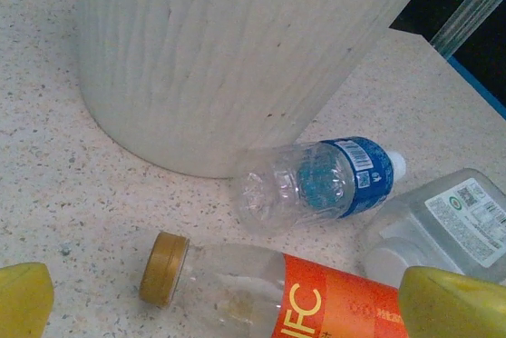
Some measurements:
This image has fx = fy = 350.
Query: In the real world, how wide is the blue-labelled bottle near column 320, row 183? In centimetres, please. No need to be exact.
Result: 6 cm
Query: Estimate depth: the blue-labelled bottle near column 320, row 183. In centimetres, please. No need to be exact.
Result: 25 cm
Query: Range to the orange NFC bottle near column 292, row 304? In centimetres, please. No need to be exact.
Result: 18 cm
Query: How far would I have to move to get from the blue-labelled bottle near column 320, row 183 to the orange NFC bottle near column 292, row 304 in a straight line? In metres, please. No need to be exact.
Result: 0.10 m
